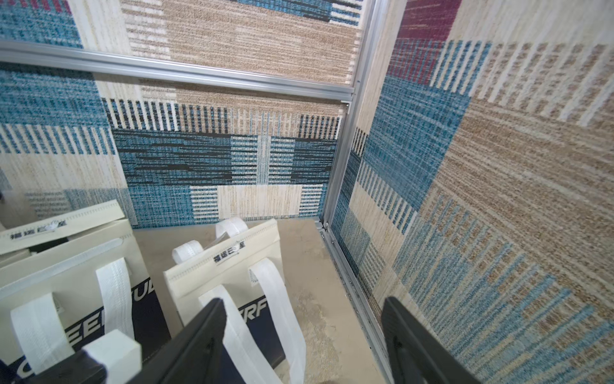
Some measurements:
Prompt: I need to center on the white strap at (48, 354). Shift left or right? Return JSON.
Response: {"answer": "left"}

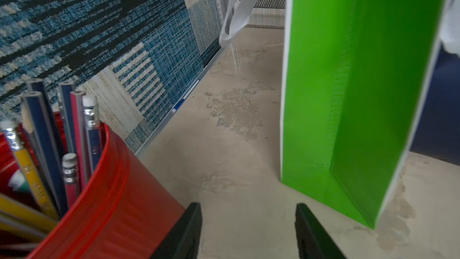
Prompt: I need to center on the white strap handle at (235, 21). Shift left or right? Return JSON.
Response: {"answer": "left"}

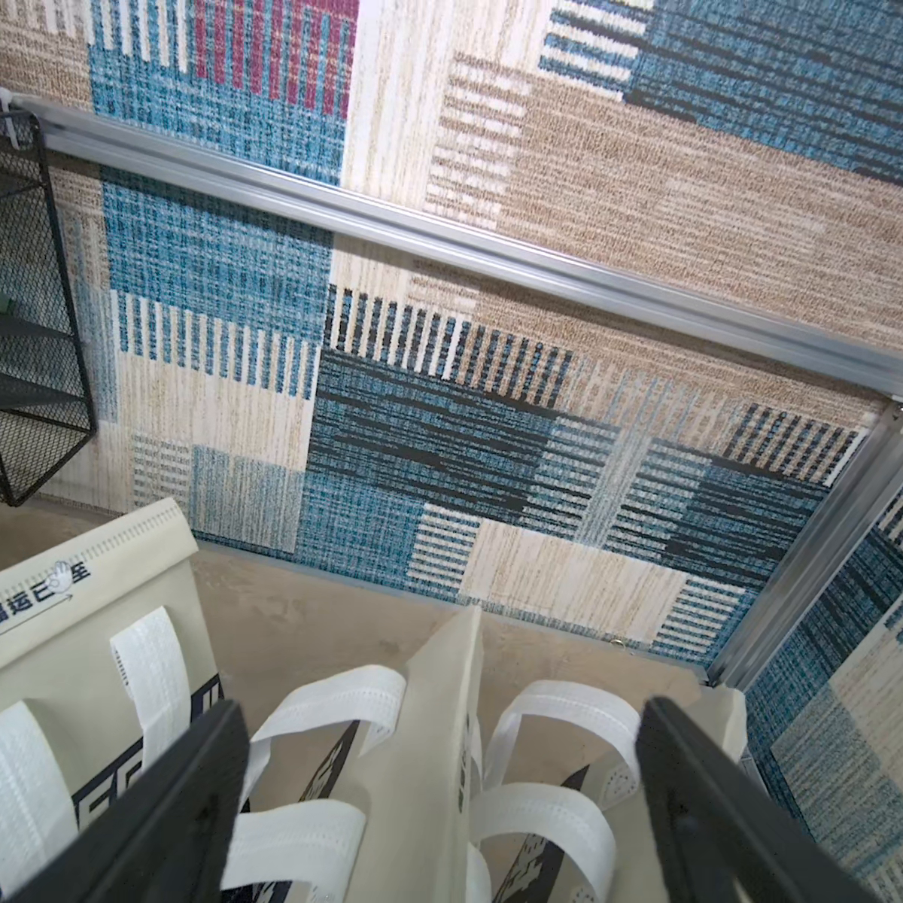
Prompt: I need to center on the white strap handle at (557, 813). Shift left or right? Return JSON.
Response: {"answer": "right"}

